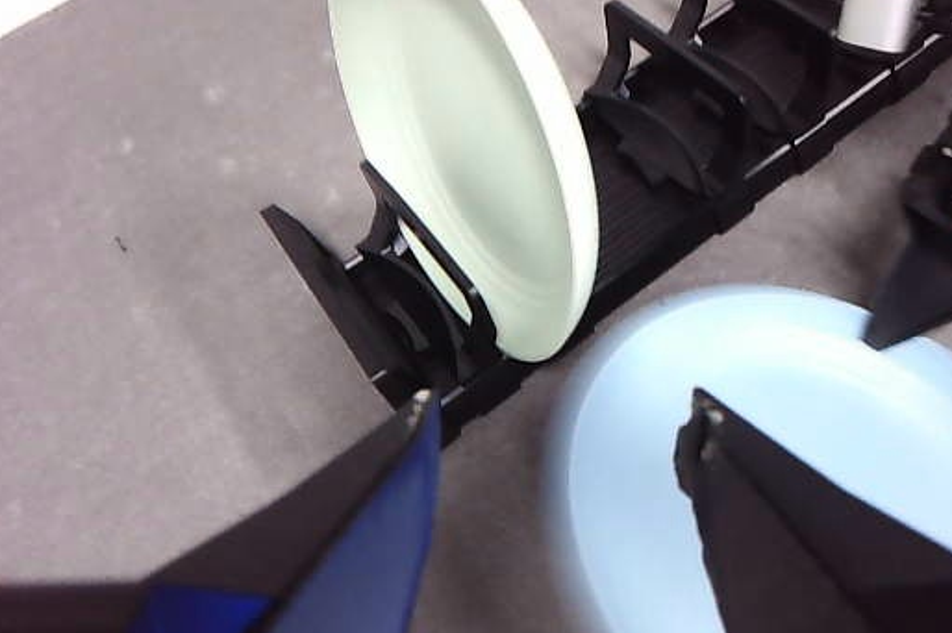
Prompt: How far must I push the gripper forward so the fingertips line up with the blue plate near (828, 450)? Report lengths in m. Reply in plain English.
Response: Estimated 0.187 m.

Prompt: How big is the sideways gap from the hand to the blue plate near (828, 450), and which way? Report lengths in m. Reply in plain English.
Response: Something like 0.111 m to the right.

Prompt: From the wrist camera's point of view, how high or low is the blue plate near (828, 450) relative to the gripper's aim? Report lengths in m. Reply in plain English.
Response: That's 0.131 m down, gripper frame.

